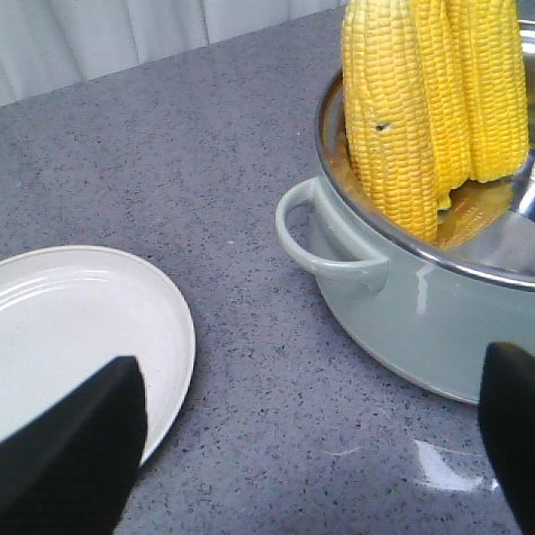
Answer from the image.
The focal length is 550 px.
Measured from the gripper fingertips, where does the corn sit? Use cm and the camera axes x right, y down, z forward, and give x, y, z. 7.8, -11.8, 22.2
